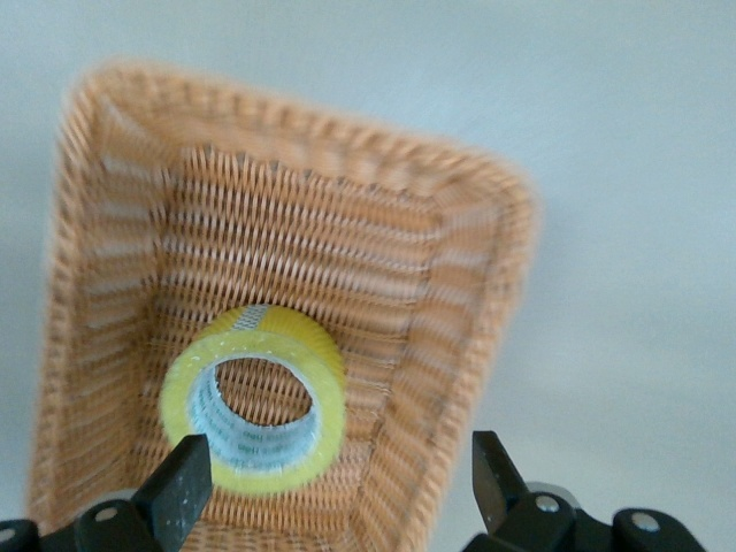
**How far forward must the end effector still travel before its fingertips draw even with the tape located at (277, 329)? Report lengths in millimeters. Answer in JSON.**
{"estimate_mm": 93}

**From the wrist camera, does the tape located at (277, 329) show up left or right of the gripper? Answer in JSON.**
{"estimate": "left"}

